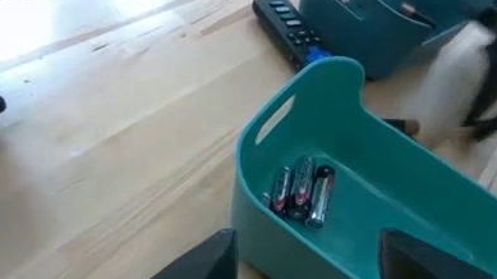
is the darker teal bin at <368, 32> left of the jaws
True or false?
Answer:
False
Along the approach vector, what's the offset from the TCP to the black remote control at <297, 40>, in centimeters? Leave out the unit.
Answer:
30
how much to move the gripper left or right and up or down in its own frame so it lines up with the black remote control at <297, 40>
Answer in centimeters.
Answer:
right 1 and up 4
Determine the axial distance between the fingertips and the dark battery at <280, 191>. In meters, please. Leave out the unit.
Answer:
0.17
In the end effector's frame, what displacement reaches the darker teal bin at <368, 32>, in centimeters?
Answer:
right 7, up 5 and forward 29
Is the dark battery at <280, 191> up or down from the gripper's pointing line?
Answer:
down
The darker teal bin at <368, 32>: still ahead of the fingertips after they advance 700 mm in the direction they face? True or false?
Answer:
False
